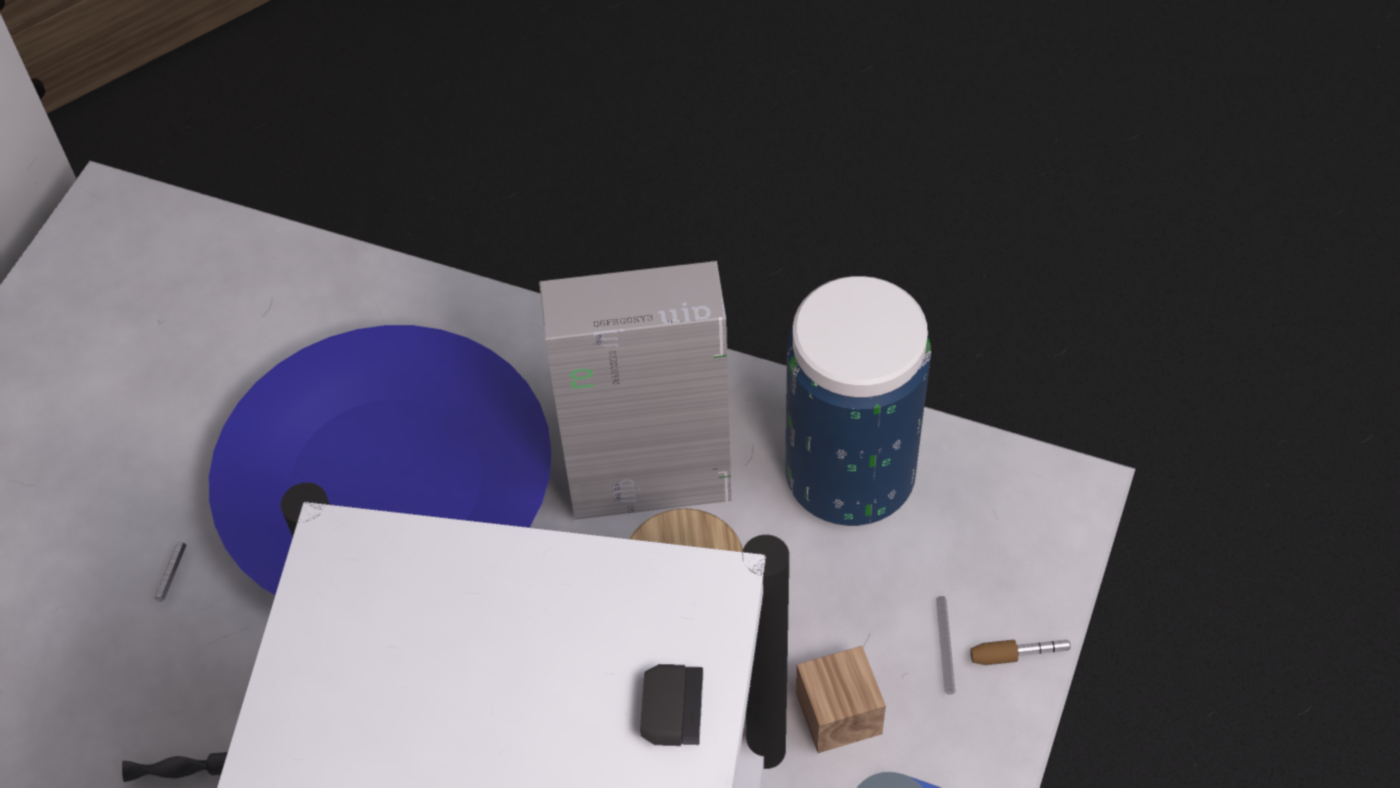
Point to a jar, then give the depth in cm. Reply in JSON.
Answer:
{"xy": [855, 399], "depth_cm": 100.2}

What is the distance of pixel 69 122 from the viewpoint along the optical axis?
220.5cm

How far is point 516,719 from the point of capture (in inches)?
32.08

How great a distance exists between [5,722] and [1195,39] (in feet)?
5.321

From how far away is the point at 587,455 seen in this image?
1061mm

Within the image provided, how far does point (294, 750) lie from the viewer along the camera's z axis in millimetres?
810

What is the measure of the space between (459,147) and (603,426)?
1.186m

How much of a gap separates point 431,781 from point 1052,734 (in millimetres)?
383

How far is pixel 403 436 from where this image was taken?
3.769 ft

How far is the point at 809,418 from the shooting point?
1.029m

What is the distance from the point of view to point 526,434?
44.55 inches

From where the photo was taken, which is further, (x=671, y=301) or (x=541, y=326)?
(x=541, y=326)

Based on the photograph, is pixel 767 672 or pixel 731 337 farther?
pixel 731 337

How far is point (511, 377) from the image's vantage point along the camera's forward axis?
115.0 cm

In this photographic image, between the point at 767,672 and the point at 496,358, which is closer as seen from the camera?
the point at 767,672

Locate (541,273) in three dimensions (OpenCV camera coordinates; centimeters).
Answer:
(-17.0, -12.9, 206.3)

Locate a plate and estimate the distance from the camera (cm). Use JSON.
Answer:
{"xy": [379, 439], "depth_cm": 114.8}

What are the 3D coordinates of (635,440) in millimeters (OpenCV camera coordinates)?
(-35, 26, 1055)

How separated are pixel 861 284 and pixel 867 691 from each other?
215 mm
